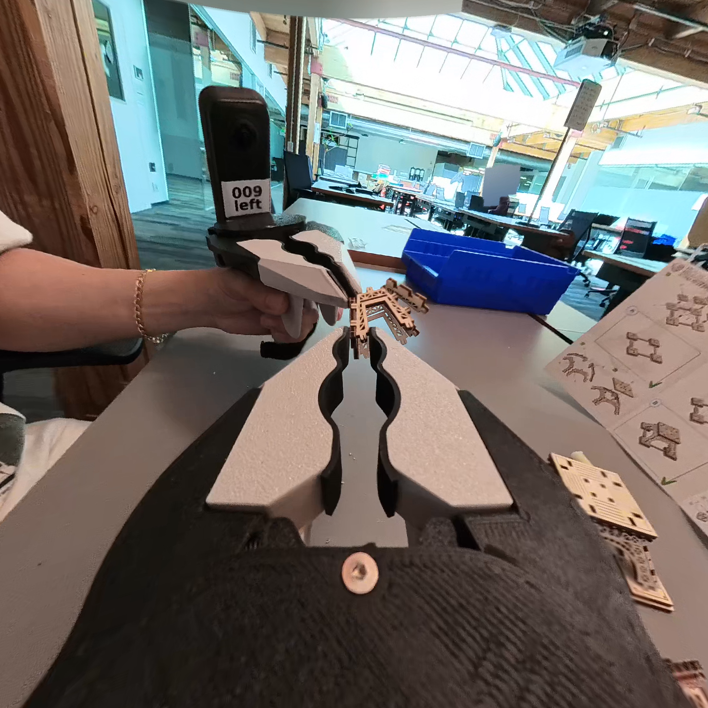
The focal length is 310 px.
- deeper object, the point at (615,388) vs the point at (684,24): the point at (684,24)
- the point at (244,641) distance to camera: 4.3 centimeters
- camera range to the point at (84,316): 28.8 centimeters
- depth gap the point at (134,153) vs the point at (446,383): 372.3 centimeters
